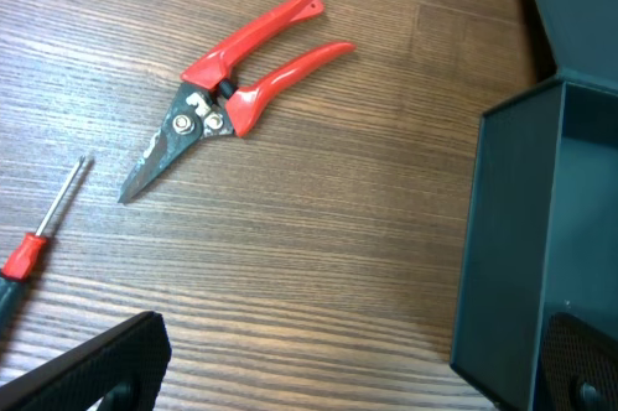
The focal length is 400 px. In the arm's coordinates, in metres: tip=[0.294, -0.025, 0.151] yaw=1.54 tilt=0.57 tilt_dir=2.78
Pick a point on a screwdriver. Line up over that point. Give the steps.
Screwdriver: pixel (1, 294)
Going straight down, the gripper lands at: (303, 261)
Offset right in the image ≈ -0.160 m
Offset up in the image ≈ -0.015 m
Image right, in the arm's axes = (cos(yaw), sin(yaw)) = (cos(1.54), sin(1.54)) = (0.031, 1.000)
Image up, in the arm's axes = (-sin(yaw), cos(yaw)) = (-1.000, 0.031)
Move = offset right × image right + offset up × image up = -0.160 × (0.031, 1.000) + (-0.015) × (-1.000, 0.031) = (0.010, -0.160) m
New position = tip + move = (0.294, -0.025) + (0.010, -0.160) = (0.304, -0.185) m
Distance to move = √(0.010² + (-0.160)²) = 0.160 m
Already lined up (within 0.02 m)? 0.160 ≥ 0.02, so no
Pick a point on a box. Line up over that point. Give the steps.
Box: pixel (609, 239)
Going straight down, the gripper lands at: (303, 261)
Offset right in the image ≈ 0.233 m
Offset up in the image ≈ 0.014 m
Image right, in the arm's axes = (cos(yaw), sin(yaw)) = (cos(1.54), sin(1.54)) = (0.031, 1.000)
Image up, in the arm's axes = (-sin(yaw), cos(yaw)) = (-1.000, 0.031)
Move = offset right × image right + offset up × image up = 0.233 × (0.031, 1.000) + 0.014 × (-1.000, 0.031) = (-0.007, 0.233) m
New position = tip + move = (0.294, -0.025) + (-0.007, 0.233) = (0.287, 0.208) m
Distance to move = √((-0.007)² + 0.233²) = 0.233 m
Already lined up (within 0.02 m)? 0.233 ≥ 0.02, so no
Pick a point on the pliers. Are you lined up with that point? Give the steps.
Pliers: pixel (202, 119)
Going straight down, the gripper lands at: (303, 261)
Offset right in the image ≈ -0.064 m
Offset up in the image ≈ 0.085 m
Image right, in the arm's axes = (cos(yaw), sin(yaw)) = (cos(1.54), sin(1.54)) = (0.031, 1.000)
Image up, in the arm's axes = (-sin(yaw), cos(yaw)) = (-1.000, 0.031)
Move = offset right × image right + offset up × image up = -0.064 × (0.031, 1.000) + 0.085 × (-1.000, 0.031) = (-0.087, -0.061) m
New position = tip + move = (0.294, -0.025) + (-0.087, -0.061) = (0.207, -0.086) m
Distance to move = √((-0.087)² + (-0.061)²) = 0.106 m
Lined up (within 0.02 m)? 0.106 ≥ 0.02, so no
